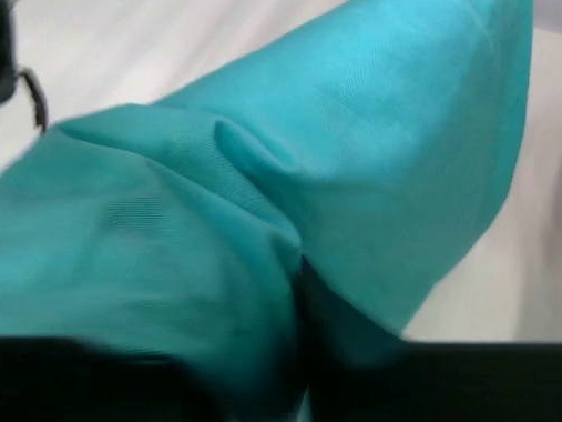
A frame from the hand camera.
> What's the difference between how far the spot at column 375, row 154 is and how far the spot at column 166, row 221 is from the camera?
Roughly 48 mm.
> For this image, is the spot at column 169, row 156 less than 200 mm away from the camera? Reply YES or NO.
YES
> I wonder if the spot at column 64, row 225 is further away from the camera than the spot at column 192, row 387. Reply YES or NO.
YES
> Please estimate how far the spot at column 255, row 131 lies from the spot at column 203, row 191.
That's roughly 27 mm.
